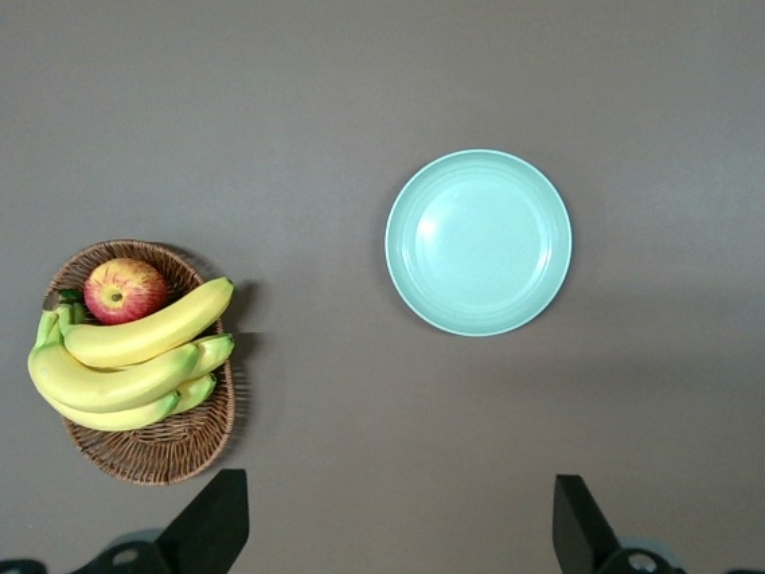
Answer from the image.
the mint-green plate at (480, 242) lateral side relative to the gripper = right
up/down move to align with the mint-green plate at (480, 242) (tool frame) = 9.6 centimetres up
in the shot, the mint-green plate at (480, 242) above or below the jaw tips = above
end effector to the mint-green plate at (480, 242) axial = 42.0 centimetres
